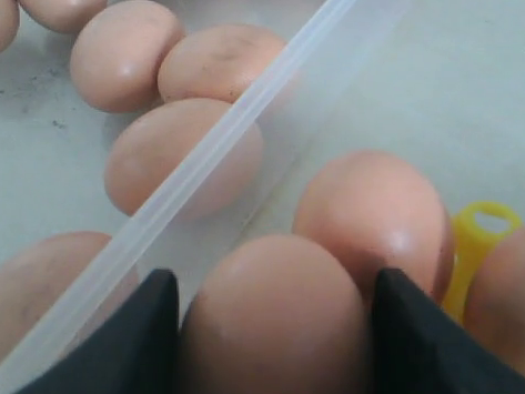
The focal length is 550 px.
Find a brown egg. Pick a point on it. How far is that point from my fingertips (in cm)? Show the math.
Where the fingertips would meet: at (277, 308), depth ~ 12.0 cm
Brown egg: at (275, 377), depth ~ 9.1 cm
Forward = object depth - fingertip depth = 9.1 - 12.0 = -2.9 cm
Right of the fingertips ~ 0.0 cm
Down from the fingertips ~ 0.4 cm
Total distance = sqrt(forward**2 + right**2 + down**2) = sqrt((-2.9)**2 + 0.0**2 + 0.4**2) = 2.9 cm
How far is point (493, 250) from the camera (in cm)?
14.4
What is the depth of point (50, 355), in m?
0.13
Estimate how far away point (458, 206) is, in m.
0.21
